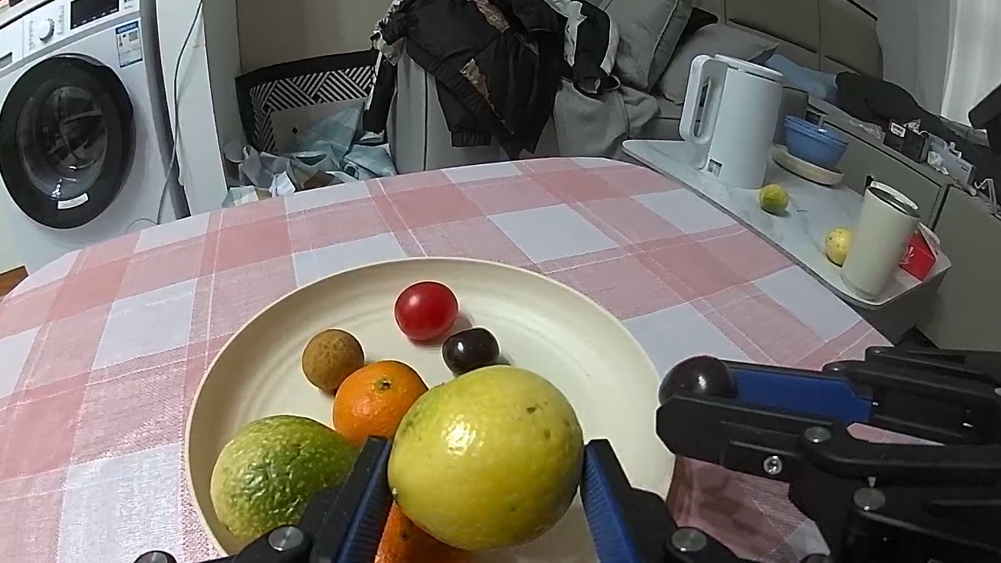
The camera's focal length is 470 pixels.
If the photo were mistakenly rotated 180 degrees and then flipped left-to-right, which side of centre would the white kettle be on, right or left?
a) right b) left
a
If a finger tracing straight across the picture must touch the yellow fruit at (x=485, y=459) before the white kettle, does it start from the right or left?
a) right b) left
b
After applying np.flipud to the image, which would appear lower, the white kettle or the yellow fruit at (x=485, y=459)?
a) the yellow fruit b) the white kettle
b
